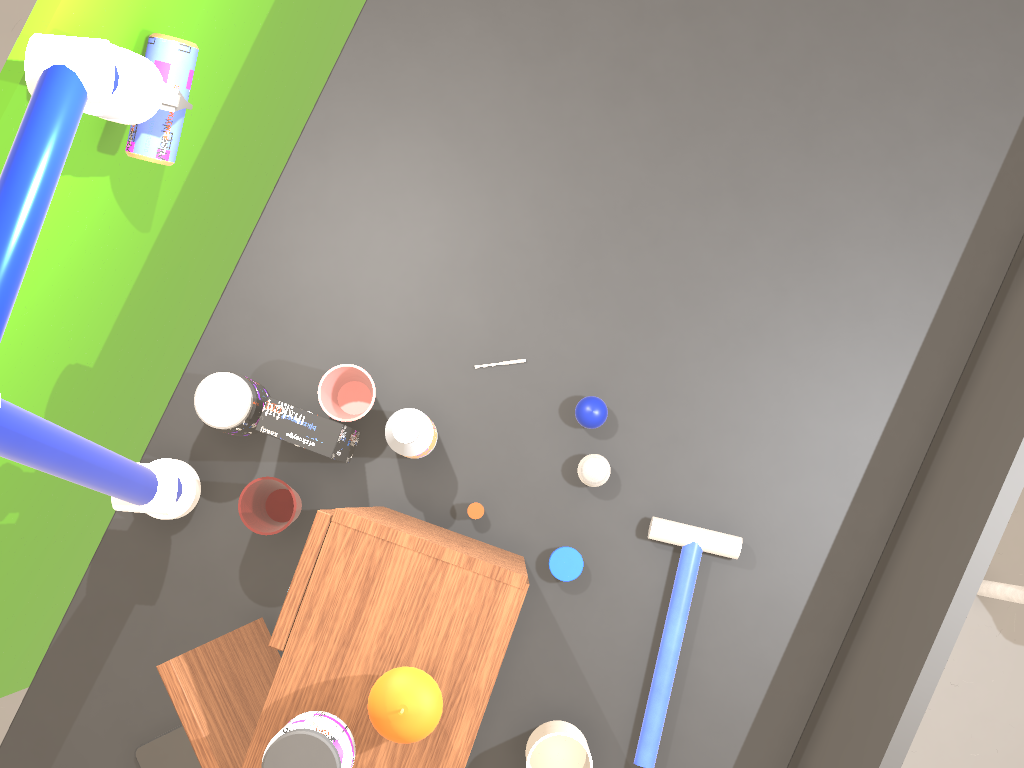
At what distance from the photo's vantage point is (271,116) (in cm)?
209.8

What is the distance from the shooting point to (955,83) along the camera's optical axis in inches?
68.46

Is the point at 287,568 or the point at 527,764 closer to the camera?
the point at 527,764

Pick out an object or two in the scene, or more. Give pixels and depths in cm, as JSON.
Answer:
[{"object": "box", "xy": [307, 430], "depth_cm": 152.3}, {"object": "hammer", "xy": [676, 620], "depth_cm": 165.8}]

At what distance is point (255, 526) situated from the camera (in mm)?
1603

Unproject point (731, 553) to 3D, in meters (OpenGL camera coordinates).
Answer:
(0.262, -0.203, -1.666)

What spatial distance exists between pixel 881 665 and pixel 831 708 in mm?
136

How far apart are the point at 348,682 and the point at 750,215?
32.06 inches

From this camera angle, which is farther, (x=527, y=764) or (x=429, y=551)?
(x=527, y=764)

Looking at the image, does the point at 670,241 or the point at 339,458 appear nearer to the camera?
the point at 339,458

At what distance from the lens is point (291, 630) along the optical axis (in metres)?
1.238

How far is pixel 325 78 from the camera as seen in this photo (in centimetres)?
229.6

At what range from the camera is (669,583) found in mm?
1687

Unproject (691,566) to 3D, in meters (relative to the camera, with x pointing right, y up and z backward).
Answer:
(0.214, -0.218, -1.664)

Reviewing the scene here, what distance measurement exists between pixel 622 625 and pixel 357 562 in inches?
21.25

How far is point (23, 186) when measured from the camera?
3.621ft

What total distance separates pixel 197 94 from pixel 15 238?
28.18 inches

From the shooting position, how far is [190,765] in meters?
1.661
